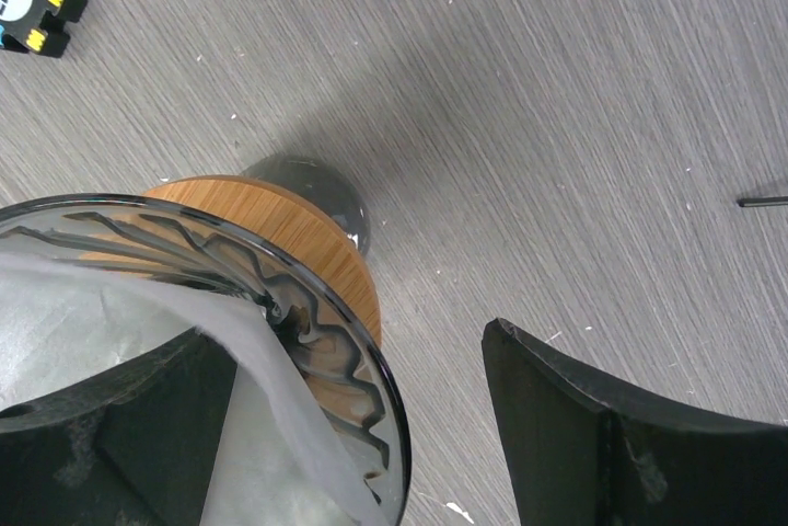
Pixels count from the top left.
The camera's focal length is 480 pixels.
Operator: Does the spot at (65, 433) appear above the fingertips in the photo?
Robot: no
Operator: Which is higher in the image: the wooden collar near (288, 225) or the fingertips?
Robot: the wooden collar near (288, 225)
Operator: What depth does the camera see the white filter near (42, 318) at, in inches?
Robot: 4.0 inches
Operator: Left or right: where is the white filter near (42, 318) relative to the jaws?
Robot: left
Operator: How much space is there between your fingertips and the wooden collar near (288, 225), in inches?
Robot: 1.5 inches
